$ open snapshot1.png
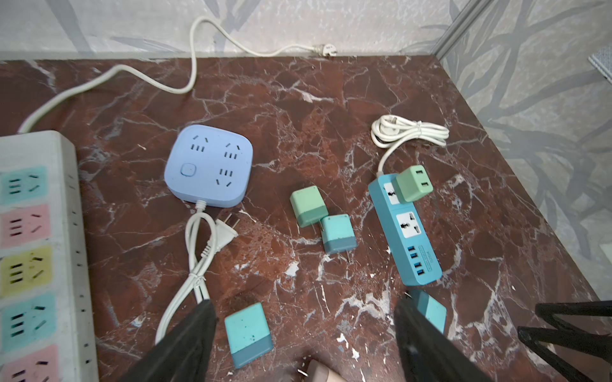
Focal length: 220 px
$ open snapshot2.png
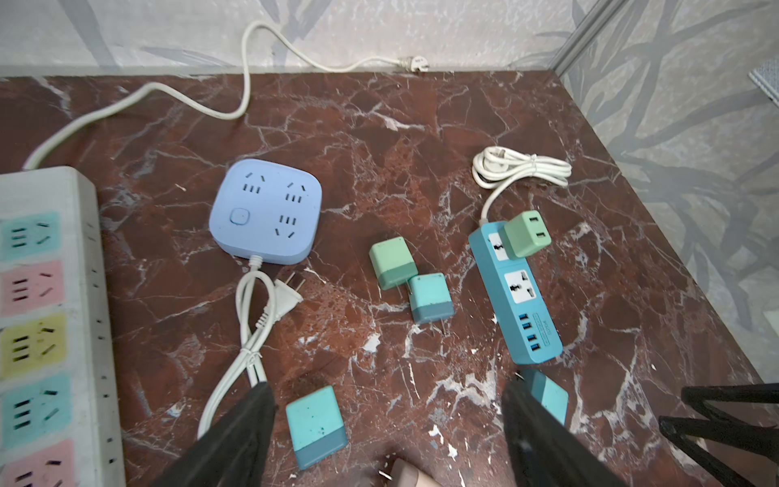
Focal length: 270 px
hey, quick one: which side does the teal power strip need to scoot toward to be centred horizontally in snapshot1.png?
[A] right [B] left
[B]
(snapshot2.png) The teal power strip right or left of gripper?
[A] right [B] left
[A]
